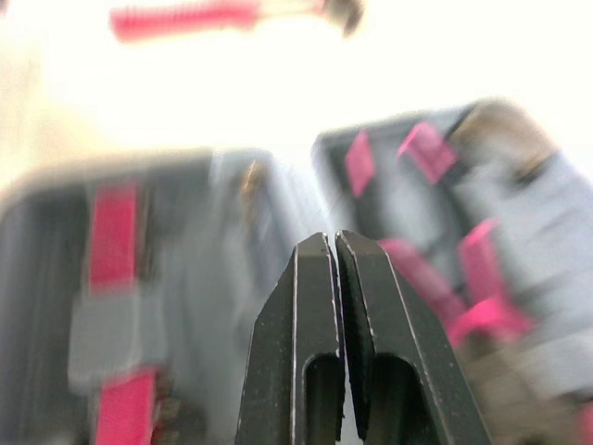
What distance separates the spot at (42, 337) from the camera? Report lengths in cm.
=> 11.6 centimeters
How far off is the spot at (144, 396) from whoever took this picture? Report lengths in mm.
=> 100 millimeters
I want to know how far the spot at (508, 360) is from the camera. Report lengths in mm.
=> 106 millimeters
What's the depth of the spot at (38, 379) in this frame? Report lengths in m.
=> 0.110 meters
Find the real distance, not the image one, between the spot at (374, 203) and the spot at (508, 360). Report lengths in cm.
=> 6.7 centimeters
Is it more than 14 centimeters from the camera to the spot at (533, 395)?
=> nope
